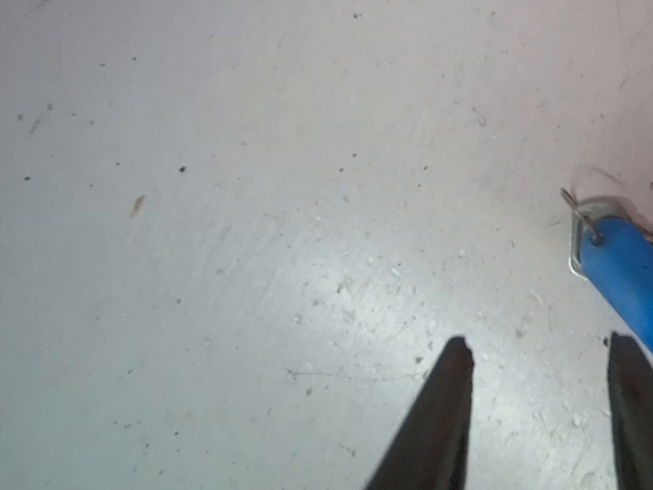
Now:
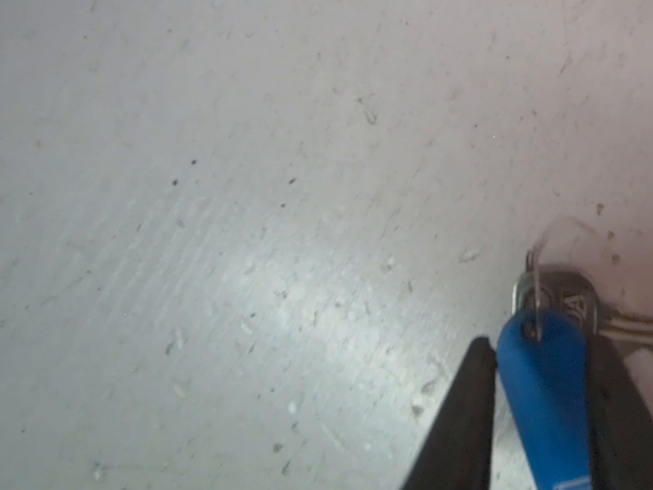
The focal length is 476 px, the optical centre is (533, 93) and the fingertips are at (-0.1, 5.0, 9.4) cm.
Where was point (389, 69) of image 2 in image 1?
[494, 86]
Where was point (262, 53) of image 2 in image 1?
[402, 76]
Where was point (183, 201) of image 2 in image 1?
[347, 183]
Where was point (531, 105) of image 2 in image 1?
[599, 110]
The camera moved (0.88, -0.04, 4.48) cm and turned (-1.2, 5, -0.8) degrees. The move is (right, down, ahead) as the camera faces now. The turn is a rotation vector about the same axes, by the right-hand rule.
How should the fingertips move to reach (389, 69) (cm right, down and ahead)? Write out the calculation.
Same point in image 1: (494, 86)
Lens distortion: small
Without the rotation = (494, 86) rotated by (1.2, -5, 0.8) degrees = (452, 75)
Shift in x = 452 − 389 = 63 px
Pixels from centre = 452 − 533 = -81 px
Depth = (focal length × move right − pixels from centre × move ahead) / shift = (476 × 0.88 − (-81) × 4.48) / 63 = (418.88 − (-362.88)) / 63 = 781.76 / 63 = 12.4 cm
Right of the camera = (x − centre x) × depth / focal length = (389 − 533) × 12.4 / 476 = -3.8 cm
Down from the camera = (y − centre y) × depth / focal length = (69 − 93) × 12.4 / 476 = -0.6 cm
From the fingertips = (right, down, depth) − fingertips = (-3.8, -0.6, 12.4) − (-0.1, 5.0, 9.4) = (-3.7, -5.6, 3.0) cm
If I closed now, would that point be between the fingertips? no
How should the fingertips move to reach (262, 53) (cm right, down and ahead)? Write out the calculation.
Same point in image 1: (402, 76)
Lens distortion: small
Without the rotation = (402, 76) rotated by (1.2, -5, 0.8) degrees = (356, 63)
Shift in x = 356 − 262 = 94 px
Pixels from centre = 356 − 533 = -177 px
Depth = (focal length × move right − pixels from centre × move ahead) / shift = (476 × 0.88 − (-177) × 4.48) / 94 = (418.88 − (-792.96)) / 94 = 1211.84 / 94 = 12.9 cm
Right of the camera = (x − centre x) × depth / focal length = (262 − 533) × 12.9 / 476 = -7.3 cm
Down from the camera = (y − centre y) × depth / focal length = (53 − 93) × 12.9 / 476 = -1.1 cm
From the fingertips = (right, down, depth) − fingertips = (-7.3, -1.1, 12.9) − (-0.1, 5.0, 9.4) = (-7.2, -6.1, 3.5) cm
If I closed now, would that point be between the fingertips? no
